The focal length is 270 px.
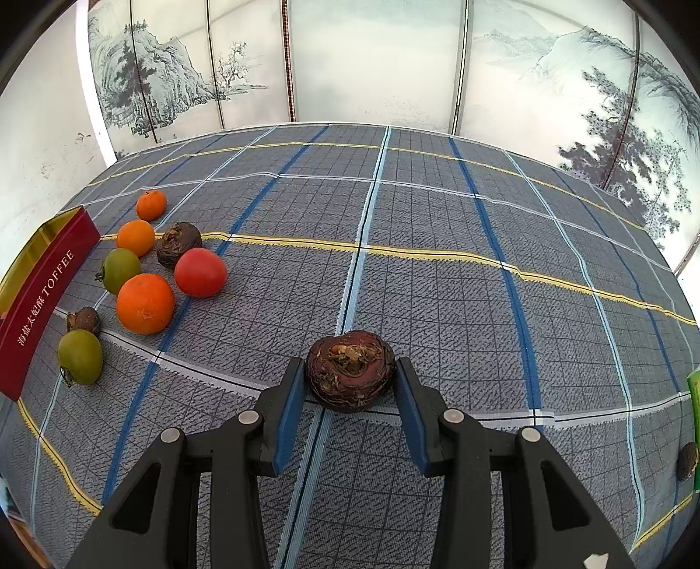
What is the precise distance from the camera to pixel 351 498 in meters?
0.089

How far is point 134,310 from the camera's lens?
0.393 feet

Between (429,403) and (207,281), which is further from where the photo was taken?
(207,281)

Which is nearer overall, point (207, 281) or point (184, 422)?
point (184, 422)

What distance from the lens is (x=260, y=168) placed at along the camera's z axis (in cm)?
28.2

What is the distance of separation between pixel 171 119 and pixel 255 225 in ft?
4.404

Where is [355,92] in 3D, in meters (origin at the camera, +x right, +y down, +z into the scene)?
(0.025, -0.584, 0.607)

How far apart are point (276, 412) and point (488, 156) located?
425mm

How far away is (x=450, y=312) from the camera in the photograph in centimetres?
14.8

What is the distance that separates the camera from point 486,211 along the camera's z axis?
0.717 feet

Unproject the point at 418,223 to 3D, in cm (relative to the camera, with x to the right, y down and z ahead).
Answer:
(5.6, -5.8, 20.3)

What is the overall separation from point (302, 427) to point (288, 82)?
876mm

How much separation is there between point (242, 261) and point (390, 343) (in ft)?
0.377

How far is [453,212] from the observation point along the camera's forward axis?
8.44 inches

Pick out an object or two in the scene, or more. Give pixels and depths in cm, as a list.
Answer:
- brown corm [350,370]: 10.3 cm

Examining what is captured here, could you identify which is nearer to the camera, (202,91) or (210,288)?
(210,288)

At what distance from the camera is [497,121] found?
54.0cm

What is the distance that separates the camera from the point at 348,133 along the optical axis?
360 mm
